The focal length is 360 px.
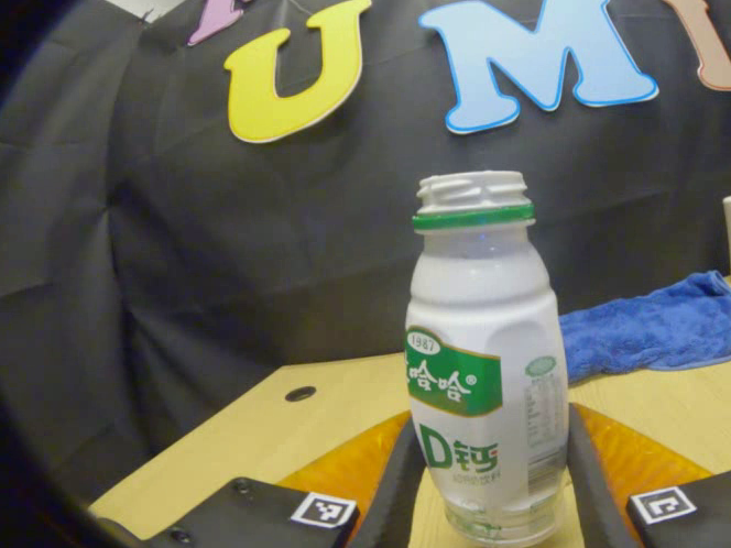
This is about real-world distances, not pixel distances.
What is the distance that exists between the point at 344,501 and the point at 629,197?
573mm

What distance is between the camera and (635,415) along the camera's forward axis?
0.225 m

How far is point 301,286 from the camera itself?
0.632 m

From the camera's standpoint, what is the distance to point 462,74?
18.44 inches

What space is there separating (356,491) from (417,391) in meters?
0.043

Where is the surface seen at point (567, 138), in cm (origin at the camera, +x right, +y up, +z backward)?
(29.5, 24.1, -43.6)

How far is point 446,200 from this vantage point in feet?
0.310

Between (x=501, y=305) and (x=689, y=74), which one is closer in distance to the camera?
(x=501, y=305)

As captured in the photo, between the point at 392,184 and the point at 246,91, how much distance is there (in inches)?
15.89

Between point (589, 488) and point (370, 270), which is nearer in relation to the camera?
point (589, 488)

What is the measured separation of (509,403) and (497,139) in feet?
1.632

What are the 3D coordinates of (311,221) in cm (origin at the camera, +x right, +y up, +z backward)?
(-9.7, 9.8, -59.9)

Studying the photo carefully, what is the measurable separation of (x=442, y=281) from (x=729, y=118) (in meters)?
0.718

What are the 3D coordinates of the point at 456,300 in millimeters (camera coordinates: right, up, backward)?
(24, -8, -93)

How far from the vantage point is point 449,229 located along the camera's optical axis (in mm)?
93

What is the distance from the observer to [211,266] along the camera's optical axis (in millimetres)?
698

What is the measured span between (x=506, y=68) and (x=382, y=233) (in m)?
0.370

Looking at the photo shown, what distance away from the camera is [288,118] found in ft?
1.894

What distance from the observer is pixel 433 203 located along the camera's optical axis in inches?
3.88

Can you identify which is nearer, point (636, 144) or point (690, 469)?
point (690, 469)

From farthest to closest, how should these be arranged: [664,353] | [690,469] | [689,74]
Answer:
[689,74], [664,353], [690,469]

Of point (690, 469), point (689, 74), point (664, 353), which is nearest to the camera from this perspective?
point (690, 469)

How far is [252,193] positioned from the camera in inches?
24.83
